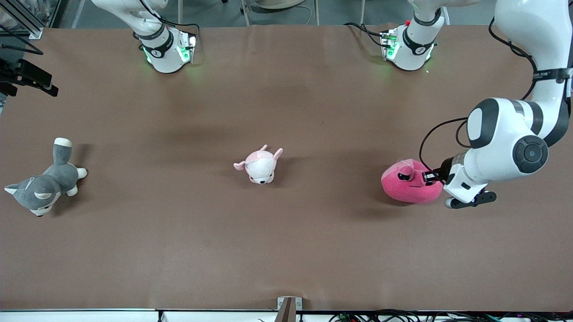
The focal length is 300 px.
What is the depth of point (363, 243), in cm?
102.6
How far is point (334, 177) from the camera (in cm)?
111.3
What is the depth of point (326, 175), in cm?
111.7
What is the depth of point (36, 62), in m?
1.32
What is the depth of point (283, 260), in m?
1.01
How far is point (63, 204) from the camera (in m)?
1.09
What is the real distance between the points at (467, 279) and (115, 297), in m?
1.17
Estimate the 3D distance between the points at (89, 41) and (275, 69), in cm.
88.1
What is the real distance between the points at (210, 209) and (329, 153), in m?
0.49
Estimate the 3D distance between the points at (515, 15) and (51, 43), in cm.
173.7
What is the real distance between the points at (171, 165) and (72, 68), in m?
0.68
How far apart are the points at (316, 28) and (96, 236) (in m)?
1.24
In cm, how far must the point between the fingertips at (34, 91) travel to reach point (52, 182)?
50.9
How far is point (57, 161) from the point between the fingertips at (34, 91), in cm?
52.3
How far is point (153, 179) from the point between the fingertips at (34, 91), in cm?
53.6
